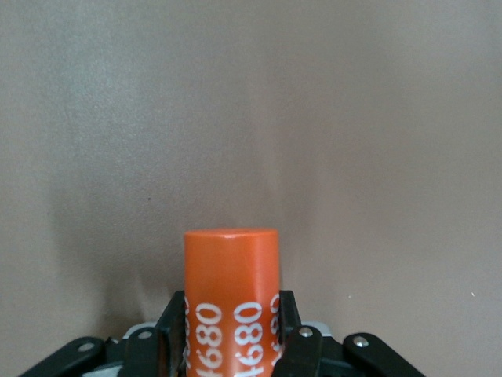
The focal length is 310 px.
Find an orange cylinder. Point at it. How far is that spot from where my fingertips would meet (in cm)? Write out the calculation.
Where the fingertips would meet: pixel (234, 307), depth ≈ 16.4 cm
Orange cylinder: pixel (230, 263), depth ≈ 12.7 cm
Forward = object depth - fingertip depth = 12.7 - 16.4 = -3.7 cm
Right of the fingertips ≈ 0.1 cm
Down from the fingertips ≈ -3.2 cm
Straight-line distance = √(forward² + right² + down²) = √((-3.7)² + 0.1² + (-3.2)²) = 4.9 cm
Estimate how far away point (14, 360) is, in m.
0.140
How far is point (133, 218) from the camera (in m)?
0.156
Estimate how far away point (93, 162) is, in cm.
15.3
